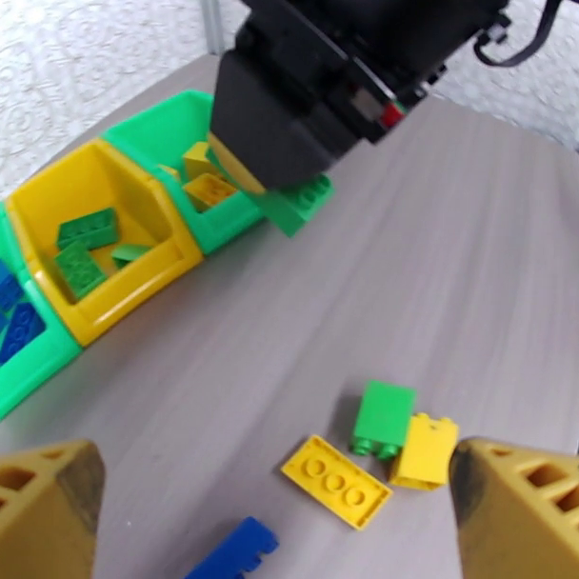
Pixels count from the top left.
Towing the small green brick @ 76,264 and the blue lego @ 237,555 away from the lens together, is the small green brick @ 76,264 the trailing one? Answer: no
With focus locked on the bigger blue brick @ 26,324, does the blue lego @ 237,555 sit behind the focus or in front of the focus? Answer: in front of the focus
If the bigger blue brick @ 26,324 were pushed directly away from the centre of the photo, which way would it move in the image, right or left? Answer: left
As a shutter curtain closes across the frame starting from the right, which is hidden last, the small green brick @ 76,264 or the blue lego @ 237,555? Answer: the small green brick
